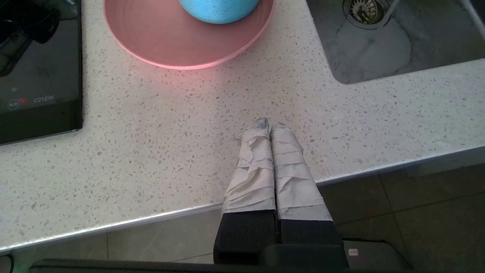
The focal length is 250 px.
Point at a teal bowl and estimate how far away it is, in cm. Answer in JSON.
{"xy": [216, 11], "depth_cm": 28.1}
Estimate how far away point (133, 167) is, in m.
0.266
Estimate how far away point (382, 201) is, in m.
1.135
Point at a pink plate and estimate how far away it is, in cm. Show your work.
Pixel: (171, 40)
Endpoints: (113, 34), (260, 34)
Apparent size = 260 - 113 = 147 px
Actual size ≈ 16.6 cm
Depth = focal length · actual size / apparent size = 250 · 16.6 / 147 = 28.2 cm
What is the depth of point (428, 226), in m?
1.102
